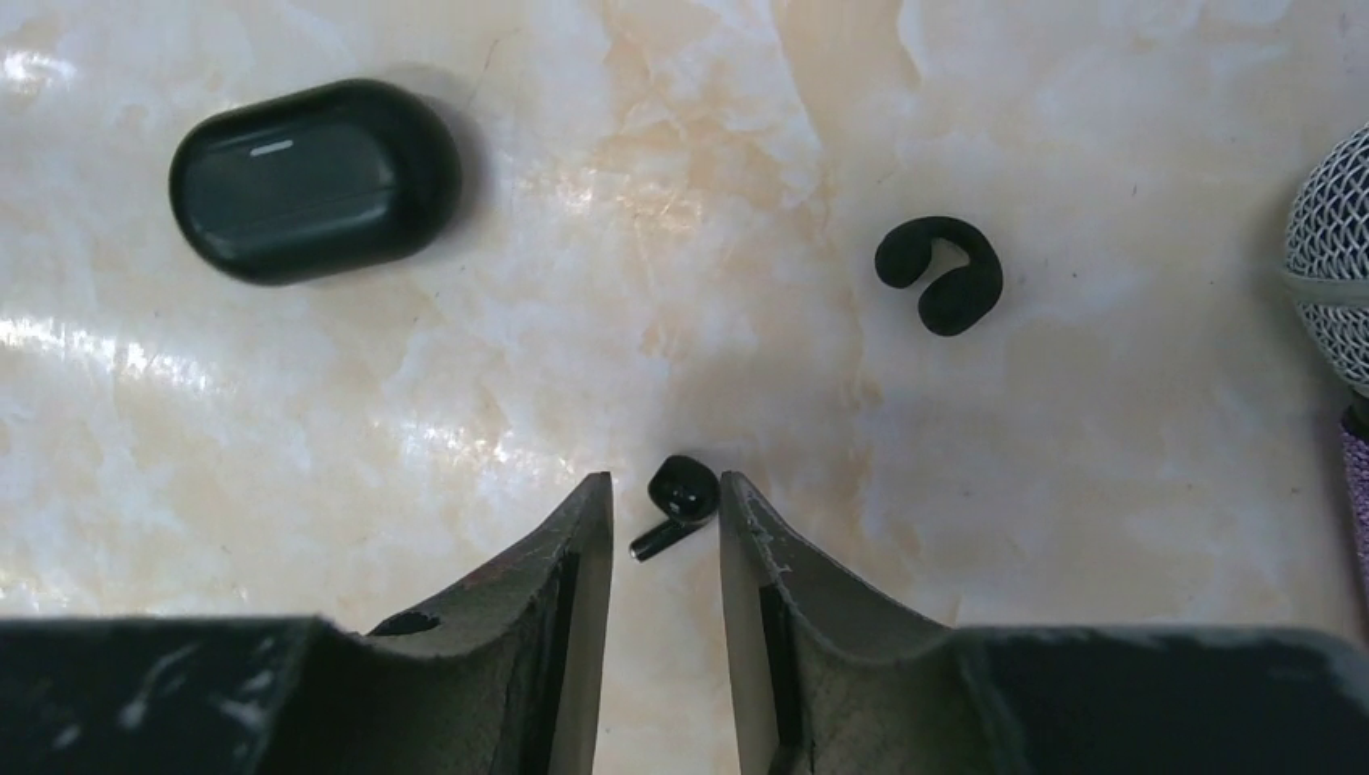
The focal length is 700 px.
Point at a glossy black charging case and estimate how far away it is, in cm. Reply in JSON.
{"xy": [315, 173], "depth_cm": 14.8}
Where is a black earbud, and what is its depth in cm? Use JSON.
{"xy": [958, 299], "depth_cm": 14.8}
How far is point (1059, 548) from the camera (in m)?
0.17
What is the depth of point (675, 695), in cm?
19.0
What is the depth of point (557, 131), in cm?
16.1
